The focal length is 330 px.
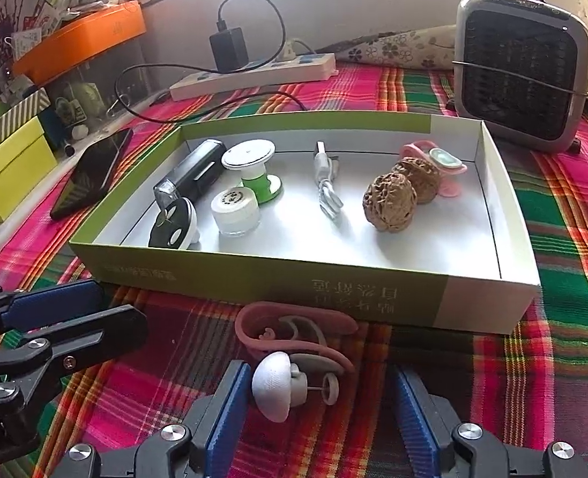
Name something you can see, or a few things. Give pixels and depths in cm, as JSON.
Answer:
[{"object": "fan", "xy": [524, 71], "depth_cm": 18.9}, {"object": "shallow box", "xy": [374, 296], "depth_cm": 12.4}, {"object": "small white jar", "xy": [237, 213], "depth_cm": 18.3}]

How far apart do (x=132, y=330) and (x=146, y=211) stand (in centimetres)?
14.2

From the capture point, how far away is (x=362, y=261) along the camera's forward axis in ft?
0.54

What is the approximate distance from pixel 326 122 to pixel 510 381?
0.661 ft

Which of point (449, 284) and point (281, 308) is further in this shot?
point (281, 308)

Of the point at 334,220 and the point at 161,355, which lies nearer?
the point at 161,355

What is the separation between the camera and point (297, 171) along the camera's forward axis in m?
0.23

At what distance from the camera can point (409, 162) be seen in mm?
181

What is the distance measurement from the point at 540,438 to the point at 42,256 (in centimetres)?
37.2

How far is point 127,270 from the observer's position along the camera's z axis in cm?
16.4

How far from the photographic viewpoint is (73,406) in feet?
0.42

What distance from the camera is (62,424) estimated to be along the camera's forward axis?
121mm

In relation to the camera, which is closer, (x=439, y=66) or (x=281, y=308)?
(x=281, y=308)

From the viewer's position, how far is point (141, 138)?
38.1 cm

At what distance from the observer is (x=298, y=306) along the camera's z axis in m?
0.13

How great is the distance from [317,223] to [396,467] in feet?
0.44

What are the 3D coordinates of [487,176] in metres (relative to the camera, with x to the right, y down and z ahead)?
(0.119, -0.043, 0.179)

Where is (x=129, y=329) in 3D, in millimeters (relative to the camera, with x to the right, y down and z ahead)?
(-66, 33, 116)
